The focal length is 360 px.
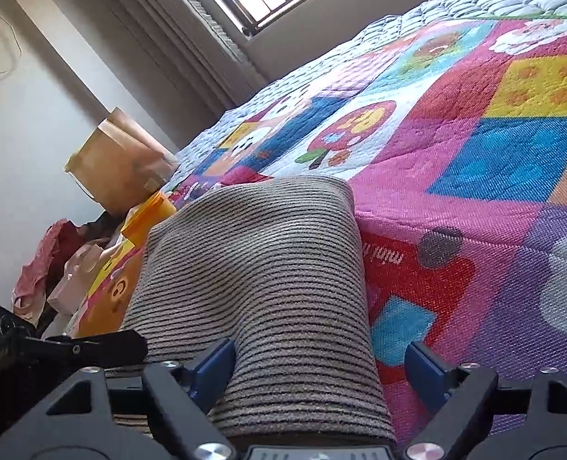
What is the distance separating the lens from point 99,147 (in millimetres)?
1135

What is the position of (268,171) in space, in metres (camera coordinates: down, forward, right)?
(-0.078, 0.480, -0.021)

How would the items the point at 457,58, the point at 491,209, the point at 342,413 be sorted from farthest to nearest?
the point at 457,58, the point at 491,209, the point at 342,413

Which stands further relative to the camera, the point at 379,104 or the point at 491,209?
the point at 379,104

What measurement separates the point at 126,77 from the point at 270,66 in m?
0.95

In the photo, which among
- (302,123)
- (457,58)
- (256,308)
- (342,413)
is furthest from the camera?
(302,123)

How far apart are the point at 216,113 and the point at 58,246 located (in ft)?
5.09

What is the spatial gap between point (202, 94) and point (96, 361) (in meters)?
2.49

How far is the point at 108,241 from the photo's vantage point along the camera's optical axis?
1.22m

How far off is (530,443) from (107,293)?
59.6 cm

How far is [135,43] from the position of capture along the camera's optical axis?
7.115 feet

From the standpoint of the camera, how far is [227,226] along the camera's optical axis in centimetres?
20.2

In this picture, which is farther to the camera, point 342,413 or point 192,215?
point 192,215

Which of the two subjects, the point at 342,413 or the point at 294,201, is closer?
the point at 342,413

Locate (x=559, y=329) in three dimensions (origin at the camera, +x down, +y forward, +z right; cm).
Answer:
(3.8, 10.9, 11.0)

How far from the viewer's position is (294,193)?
22.7 cm

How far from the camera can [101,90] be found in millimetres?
1831

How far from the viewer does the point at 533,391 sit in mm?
63

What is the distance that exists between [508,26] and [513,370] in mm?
473

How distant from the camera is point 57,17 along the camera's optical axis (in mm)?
1632

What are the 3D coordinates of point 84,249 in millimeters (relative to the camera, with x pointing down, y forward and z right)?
(50, 1063, -658)

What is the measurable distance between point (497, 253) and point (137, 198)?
130.4cm

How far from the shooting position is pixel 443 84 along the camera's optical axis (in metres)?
0.34
